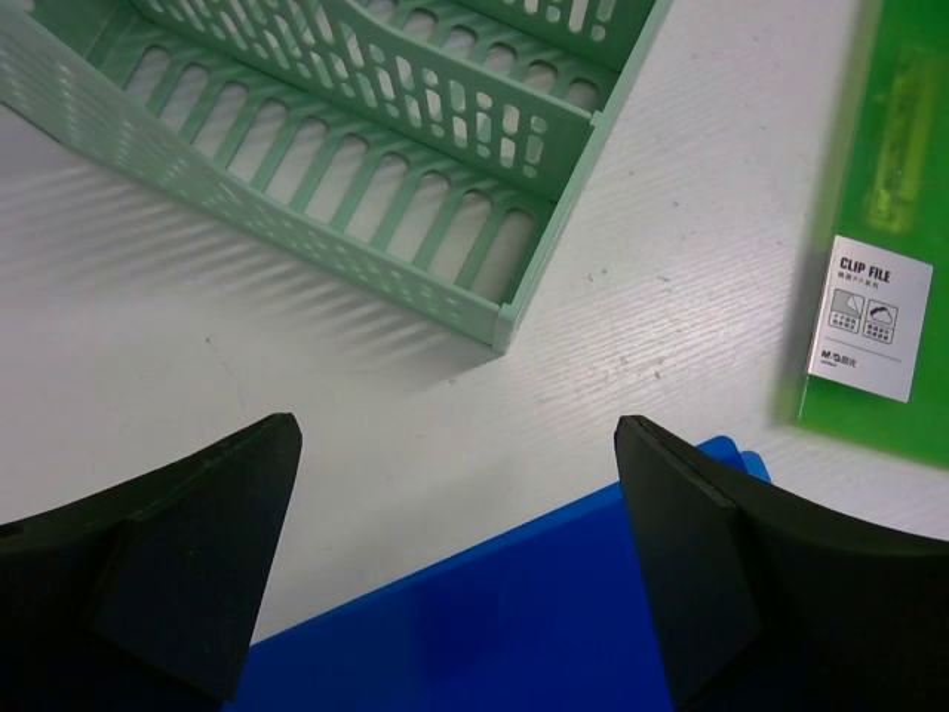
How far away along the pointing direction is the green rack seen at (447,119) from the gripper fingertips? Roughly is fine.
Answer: Approximately 16 centimeters.
